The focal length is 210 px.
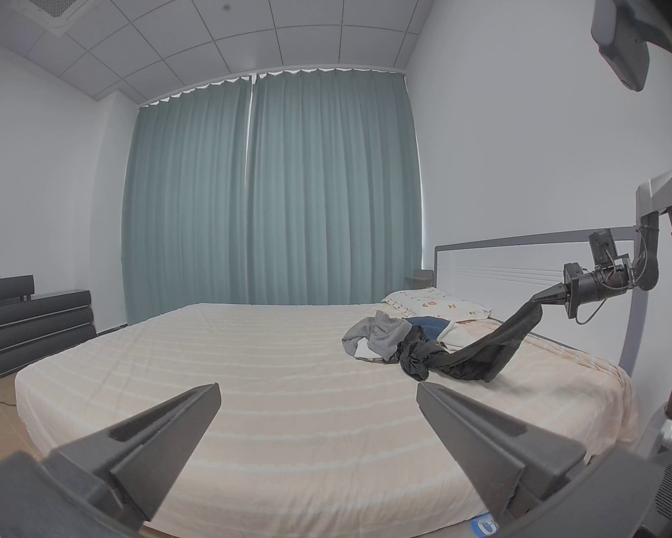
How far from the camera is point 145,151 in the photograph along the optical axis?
5.845 feet

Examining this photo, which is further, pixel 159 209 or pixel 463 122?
pixel 159 209

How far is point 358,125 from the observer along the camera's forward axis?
76.15 inches

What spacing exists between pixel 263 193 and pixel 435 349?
1889 mm

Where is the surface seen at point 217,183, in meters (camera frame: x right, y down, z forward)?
(-1.159, -0.868, 1.864)

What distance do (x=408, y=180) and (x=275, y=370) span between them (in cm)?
203.7

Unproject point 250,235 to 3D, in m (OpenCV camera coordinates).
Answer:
(-0.797, -0.322, 1.901)

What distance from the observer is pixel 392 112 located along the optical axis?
1.95 meters

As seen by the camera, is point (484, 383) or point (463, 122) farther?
point (463, 122)

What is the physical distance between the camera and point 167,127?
70.66 inches

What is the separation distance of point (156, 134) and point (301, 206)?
2074 mm

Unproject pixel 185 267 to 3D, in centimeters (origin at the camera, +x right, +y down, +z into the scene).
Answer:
(-152.8, -3.5, 186.7)

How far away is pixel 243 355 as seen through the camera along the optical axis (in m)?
0.68

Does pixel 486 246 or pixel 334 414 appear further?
pixel 486 246

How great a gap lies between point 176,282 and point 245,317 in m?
1.31

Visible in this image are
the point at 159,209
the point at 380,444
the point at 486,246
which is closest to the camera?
the point at 380,444

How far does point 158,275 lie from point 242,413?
2256 millimetres

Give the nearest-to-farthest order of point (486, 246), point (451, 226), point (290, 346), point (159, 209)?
point (290, 346)
point (486, 246)
point (451, 226)
point (159, 209)

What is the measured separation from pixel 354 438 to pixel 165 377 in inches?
21.84

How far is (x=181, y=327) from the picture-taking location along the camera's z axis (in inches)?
36.49

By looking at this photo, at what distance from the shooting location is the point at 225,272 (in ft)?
6.21

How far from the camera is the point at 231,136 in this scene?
1854mm

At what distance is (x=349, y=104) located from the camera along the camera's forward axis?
192.1 cm
